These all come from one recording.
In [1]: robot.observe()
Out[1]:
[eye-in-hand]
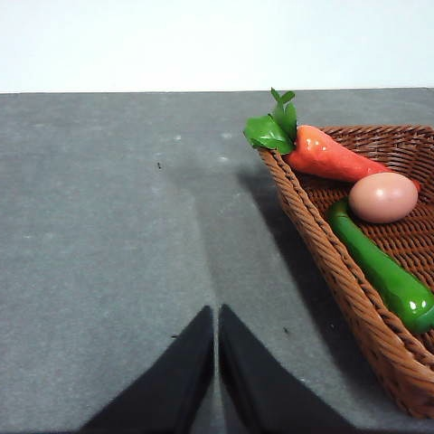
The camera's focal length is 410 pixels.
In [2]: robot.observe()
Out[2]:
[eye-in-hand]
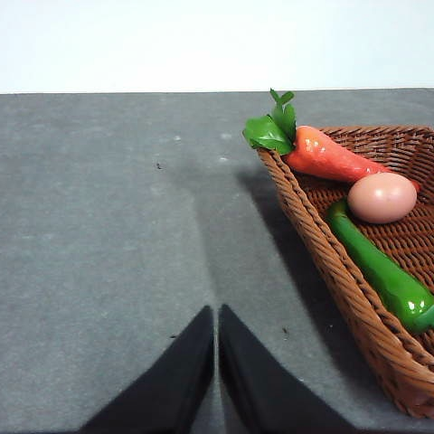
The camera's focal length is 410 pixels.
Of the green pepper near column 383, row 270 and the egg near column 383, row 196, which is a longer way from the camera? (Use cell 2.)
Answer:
the egg
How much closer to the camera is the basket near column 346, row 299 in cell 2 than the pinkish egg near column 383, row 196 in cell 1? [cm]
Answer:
12.7 centimetres
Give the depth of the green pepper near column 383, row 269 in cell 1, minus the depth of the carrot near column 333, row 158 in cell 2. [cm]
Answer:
-11.1 centimetres
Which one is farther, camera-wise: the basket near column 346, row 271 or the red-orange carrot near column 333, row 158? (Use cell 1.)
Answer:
the red-orange carrot
